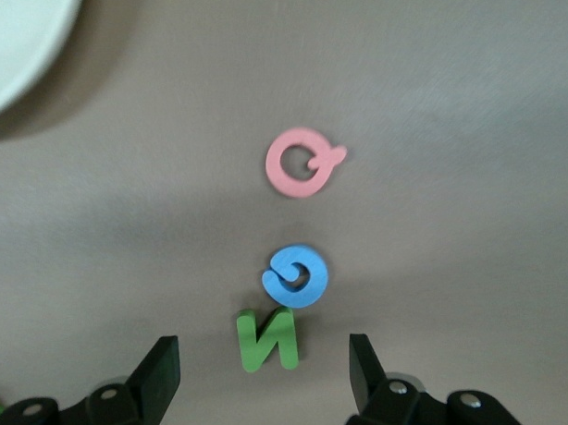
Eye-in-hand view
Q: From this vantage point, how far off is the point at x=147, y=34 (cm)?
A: 17.5cm.
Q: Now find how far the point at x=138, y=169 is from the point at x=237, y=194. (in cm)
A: 5.2cm.
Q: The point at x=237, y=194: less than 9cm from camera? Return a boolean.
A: False
